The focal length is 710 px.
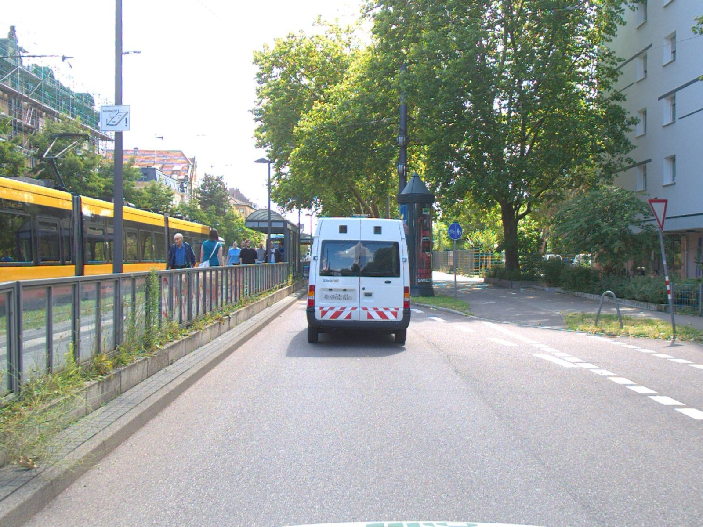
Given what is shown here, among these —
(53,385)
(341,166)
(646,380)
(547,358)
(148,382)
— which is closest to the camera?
(53,385)

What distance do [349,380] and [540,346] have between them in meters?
5.67

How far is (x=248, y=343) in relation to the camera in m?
13.7

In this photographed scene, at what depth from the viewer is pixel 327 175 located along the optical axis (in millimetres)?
41383

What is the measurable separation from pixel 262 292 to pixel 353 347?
8.50 meters

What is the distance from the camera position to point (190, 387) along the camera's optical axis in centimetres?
871

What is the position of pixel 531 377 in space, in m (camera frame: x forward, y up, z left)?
(9.87, -1.53, -2.53)

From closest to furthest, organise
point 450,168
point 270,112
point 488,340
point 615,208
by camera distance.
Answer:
point 488,340 → point 615,208 → point 450,168 → point 270,112

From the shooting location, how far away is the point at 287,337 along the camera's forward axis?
14889 mm

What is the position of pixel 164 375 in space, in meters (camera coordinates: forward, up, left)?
(8.86, -1.31, 2.29)

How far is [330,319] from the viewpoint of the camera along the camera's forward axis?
1257 cm

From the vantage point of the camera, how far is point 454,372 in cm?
1023

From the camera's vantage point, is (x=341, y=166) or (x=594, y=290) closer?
(x=594, y=290)

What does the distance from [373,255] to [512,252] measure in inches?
1012

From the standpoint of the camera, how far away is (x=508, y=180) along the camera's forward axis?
3391cm

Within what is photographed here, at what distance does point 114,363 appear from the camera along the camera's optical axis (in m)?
7.50

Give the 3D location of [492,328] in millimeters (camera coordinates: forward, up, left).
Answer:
(17639, -1561, -3536)

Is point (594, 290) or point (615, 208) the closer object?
point (615, 208)

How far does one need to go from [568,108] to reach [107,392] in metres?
36.3

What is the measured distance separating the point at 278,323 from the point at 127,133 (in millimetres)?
10289

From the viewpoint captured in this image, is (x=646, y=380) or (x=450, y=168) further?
(x=450, y=168)

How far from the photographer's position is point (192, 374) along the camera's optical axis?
9118 millimetres

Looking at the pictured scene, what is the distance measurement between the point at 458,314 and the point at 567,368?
11.5 m
